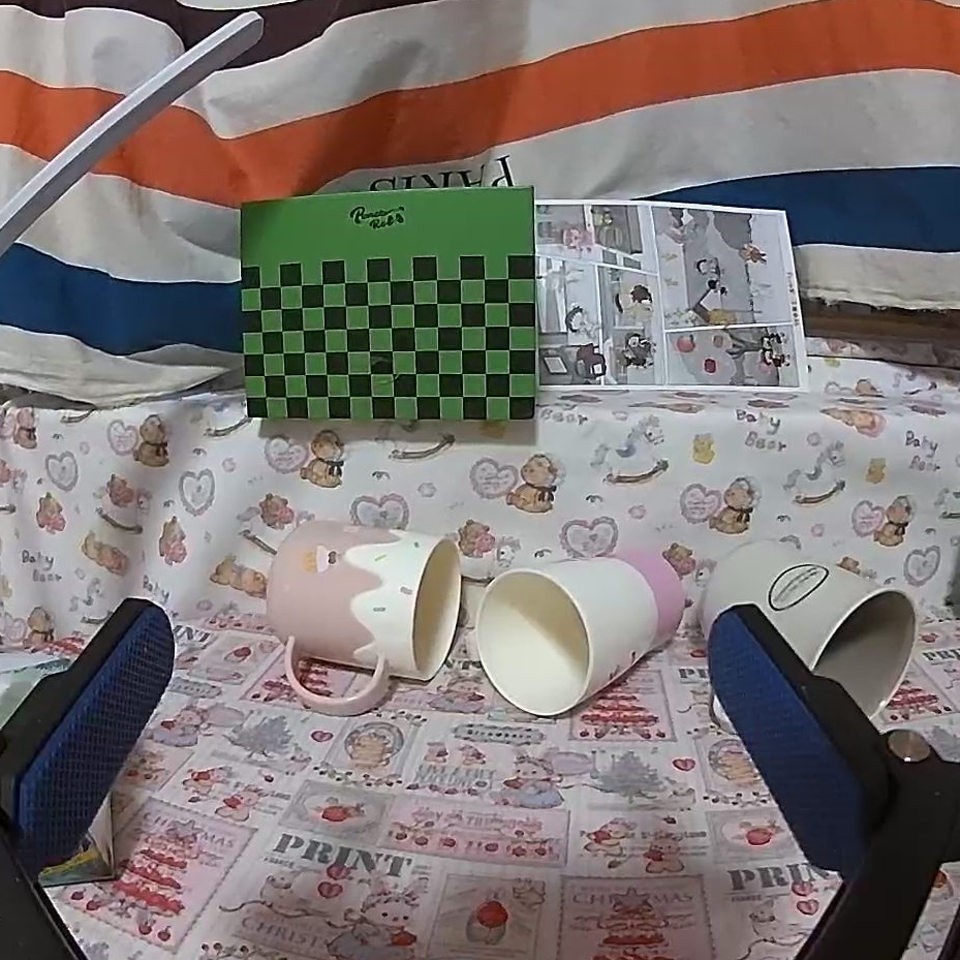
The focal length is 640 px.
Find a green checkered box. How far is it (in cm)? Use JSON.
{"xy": [389, 306], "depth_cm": 35.4}
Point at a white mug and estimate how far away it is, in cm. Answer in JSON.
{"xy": [823, 628], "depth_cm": 23.7}
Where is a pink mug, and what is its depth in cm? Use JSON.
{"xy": [363, 611], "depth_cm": 31.4}
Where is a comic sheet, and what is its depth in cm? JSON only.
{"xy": [678, 296], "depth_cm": 46.2}
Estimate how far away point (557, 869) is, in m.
0.192
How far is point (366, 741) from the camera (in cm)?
28.1
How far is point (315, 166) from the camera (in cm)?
42.3
